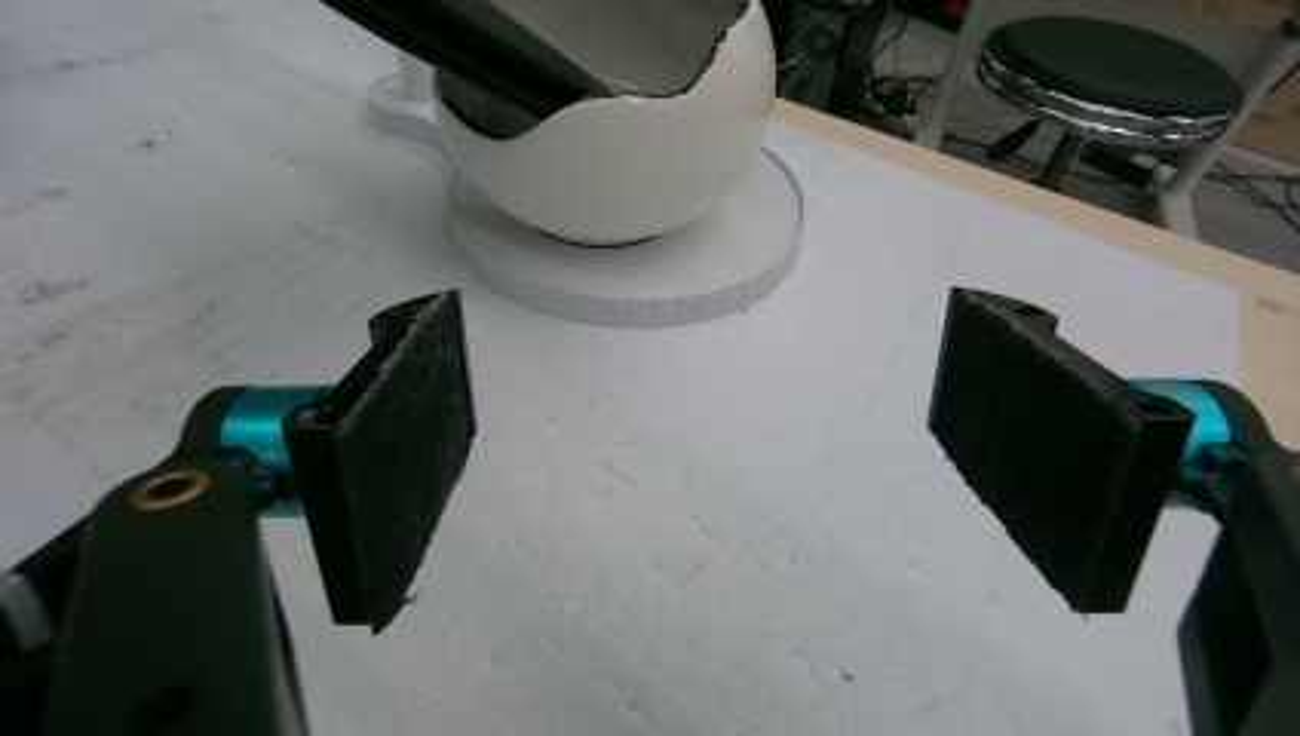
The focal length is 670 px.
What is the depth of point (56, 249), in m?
0.27
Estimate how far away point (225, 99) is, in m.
0.38
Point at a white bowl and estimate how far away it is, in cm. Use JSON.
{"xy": [611, 173], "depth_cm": 22.5}
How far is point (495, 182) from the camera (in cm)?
23.9
